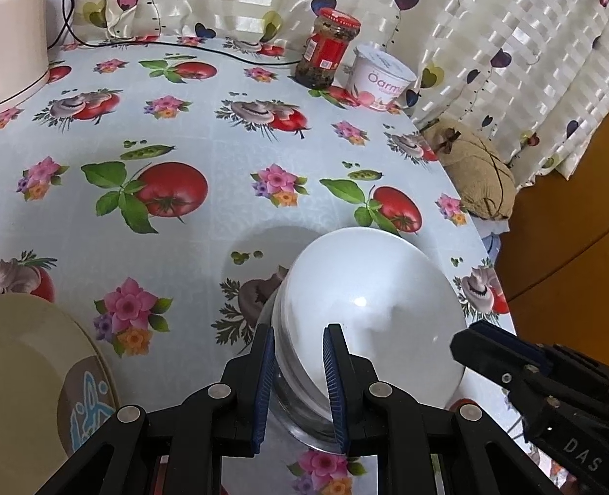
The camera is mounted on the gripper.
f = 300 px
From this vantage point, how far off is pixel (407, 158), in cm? 41.7 cm
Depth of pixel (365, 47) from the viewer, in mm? 438 mm
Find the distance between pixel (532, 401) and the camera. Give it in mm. 84 mm
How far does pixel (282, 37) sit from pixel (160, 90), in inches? 11.4 in
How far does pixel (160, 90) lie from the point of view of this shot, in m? 0.320 m
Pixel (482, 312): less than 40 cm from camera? yes
